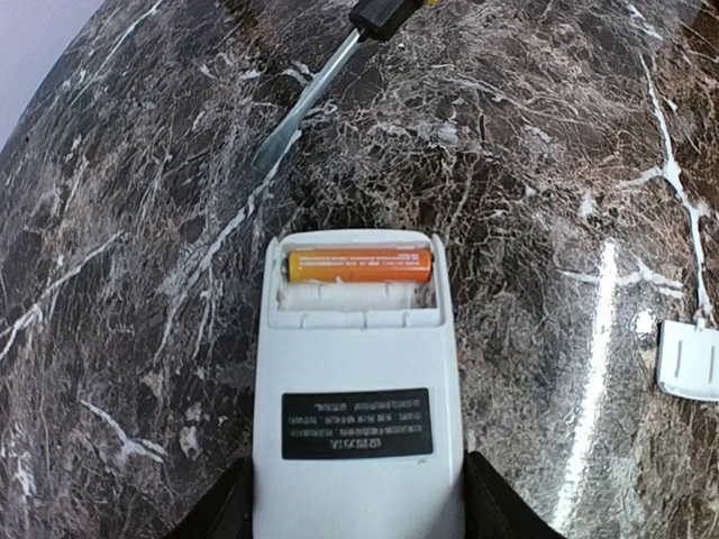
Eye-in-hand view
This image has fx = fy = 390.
Depth-wise, which is further back, the spot at pixel (23, 332) or the spot at pixel (518, 356)?
=> the spot at pixel (23, 332)
How far into the scene is the spot at pixel (145, 271), counting from the camera (mm)?
=> roughly 197 millimeters
i need the depth for the spot at pixel (645, 110)
Give it in mm.
=> roughly 171 millimeters
Which is nearer to us in this shot, the spot at pixel (179, 81) or the spot at pixel (39, 383)?
=> the spot at pixel (39, 383)
From the camera, how far is the spot at pixel (599, 47) (mm)?
=> roughly 190 millimeters
